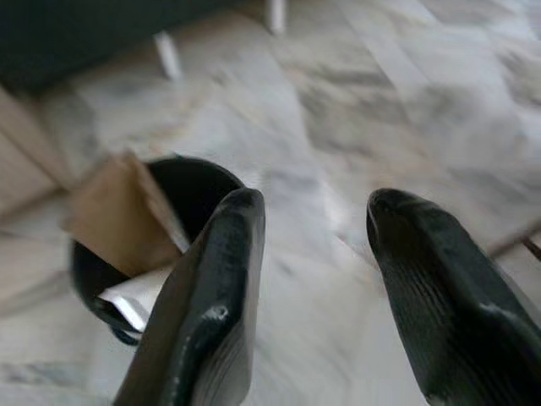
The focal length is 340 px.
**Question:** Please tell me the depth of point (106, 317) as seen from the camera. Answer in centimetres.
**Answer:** around 47.8 cm

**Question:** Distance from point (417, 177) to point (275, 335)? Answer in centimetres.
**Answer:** around 54.3 cm

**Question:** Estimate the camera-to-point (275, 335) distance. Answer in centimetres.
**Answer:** around 74.3 cm

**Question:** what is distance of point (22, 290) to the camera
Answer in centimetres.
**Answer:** around 81.5 cm

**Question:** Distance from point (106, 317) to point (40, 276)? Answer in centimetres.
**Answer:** around 47.5 cm

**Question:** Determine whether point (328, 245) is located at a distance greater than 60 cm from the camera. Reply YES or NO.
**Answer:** YES

